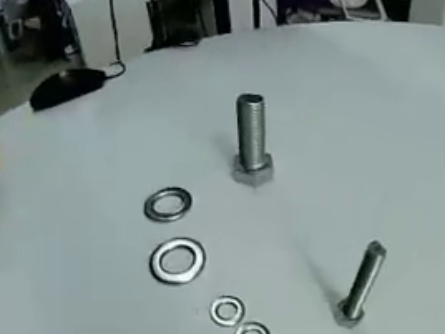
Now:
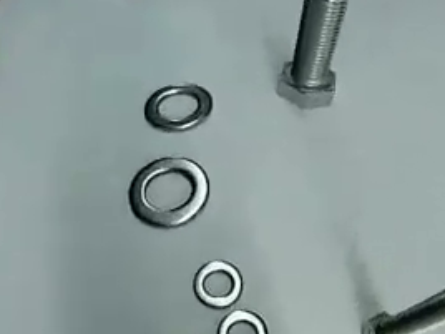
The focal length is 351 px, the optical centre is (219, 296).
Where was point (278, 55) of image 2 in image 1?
[227, 151]
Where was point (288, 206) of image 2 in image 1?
[260, 252]
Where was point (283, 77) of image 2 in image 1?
[235, 167]
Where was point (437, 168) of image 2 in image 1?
[360, 196]
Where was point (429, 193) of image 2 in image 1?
[357, 215]
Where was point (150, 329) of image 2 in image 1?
out of view
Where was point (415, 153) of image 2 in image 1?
[341, 191]
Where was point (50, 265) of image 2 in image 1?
[101, 326]
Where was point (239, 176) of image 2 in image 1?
[222, 241]
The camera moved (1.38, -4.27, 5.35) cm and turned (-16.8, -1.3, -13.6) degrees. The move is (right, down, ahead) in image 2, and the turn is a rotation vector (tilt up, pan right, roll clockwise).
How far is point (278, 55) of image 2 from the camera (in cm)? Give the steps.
In image 1: (227, 151)
Lens distortion: too large to triangulate
Estimated depth: about 17.5 cm
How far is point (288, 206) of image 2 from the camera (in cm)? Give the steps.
In image 1: (260, 252)
Lens distortion: small
Without the rotation = (260, 252) rotated by (16.8, 1.3, 13.6) degrees = (295, 154)
Parallax in y = 154 - 206 = -52 px
Pixels from centre = 154 - 296 = -142 px
Depth = (focal length * move down - pixels from centre * move ahead) / parallax = (351 * (-4.27) - (-142) * 5.35) / (-52) = (-1498.77 - (-759.7)) / (-52) = -739.07 / (-52) = 14.2 cm
